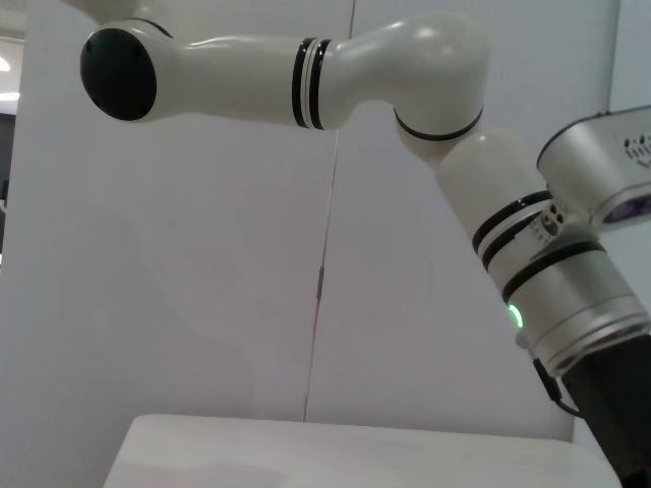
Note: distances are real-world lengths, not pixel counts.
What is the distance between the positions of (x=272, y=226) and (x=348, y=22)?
0.860 feet

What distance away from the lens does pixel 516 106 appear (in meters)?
0.783

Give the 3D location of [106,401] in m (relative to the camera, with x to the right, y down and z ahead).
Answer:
(-0.260, 0.179, 0.714)

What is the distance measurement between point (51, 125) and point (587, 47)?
65.8cm

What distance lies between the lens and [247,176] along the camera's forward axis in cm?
73.2

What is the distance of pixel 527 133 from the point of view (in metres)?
0.785

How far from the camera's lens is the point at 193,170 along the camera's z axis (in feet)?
2.368

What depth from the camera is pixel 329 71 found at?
0.404 meters

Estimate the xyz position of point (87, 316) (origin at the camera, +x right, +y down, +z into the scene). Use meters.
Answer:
(-0.279, 0.081, 0.708)

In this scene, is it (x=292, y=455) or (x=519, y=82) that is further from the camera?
(x=519, y=82)

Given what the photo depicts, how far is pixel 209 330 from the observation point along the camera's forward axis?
73.2 centimetres

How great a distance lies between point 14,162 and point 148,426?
0.328 m

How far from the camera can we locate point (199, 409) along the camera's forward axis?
2.400 feet

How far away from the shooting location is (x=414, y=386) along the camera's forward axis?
774mm

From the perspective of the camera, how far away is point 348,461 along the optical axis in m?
0.641

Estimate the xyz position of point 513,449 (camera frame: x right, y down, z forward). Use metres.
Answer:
(0.212, 0.240, 0.730)

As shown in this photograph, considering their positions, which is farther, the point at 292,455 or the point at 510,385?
the point at 510,385

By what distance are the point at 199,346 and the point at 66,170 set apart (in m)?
0.251

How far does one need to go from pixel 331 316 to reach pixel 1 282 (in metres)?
0.375

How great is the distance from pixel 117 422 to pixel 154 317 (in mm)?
127
